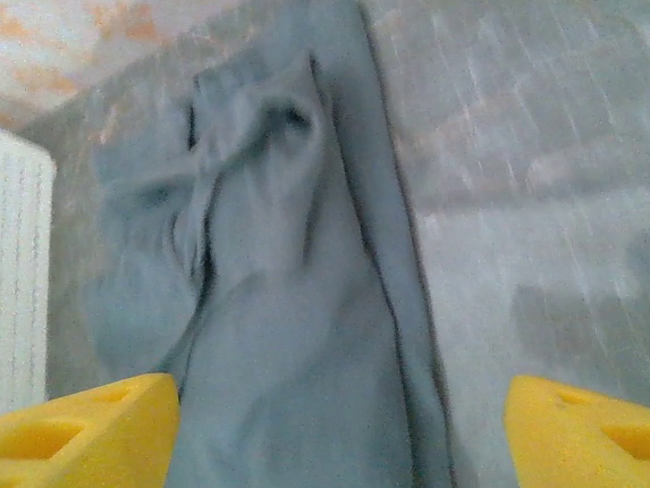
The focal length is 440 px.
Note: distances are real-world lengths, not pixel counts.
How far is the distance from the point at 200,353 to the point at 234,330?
0.04 m

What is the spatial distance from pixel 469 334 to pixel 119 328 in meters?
0.23

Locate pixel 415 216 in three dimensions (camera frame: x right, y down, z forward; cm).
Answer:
(4.5, -1.4, 21.7)

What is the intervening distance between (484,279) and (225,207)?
134 millimetres

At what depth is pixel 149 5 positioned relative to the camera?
304 mm

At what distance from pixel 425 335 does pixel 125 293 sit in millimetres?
196

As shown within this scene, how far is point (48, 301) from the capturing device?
460mm

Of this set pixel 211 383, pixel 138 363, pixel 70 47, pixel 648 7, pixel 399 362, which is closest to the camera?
pixel 648 7

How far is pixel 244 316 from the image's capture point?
0.778ft

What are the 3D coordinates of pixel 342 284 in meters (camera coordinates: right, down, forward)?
(0.008, 0.019, 0.210)

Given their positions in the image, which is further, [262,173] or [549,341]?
[262,173]

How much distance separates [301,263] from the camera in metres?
0.21

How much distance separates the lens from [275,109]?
19.4cm

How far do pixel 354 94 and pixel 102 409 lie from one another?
0.20 meters

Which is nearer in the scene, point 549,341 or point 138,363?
point 549,341

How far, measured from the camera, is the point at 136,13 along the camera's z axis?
31.3 centimetres

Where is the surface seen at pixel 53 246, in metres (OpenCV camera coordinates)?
(-0.276, 0.003, 0.458)

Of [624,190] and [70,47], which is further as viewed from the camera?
[70,47]

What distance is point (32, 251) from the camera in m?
0.44

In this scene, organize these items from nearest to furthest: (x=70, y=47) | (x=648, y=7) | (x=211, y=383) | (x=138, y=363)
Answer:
(x=648, y=7), (x=211, y=383), (x=138, y=363), (x=70, y=47)

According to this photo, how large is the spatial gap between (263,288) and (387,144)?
0.10m

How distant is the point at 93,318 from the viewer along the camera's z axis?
1.020ft

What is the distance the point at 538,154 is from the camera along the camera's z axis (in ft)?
0.60
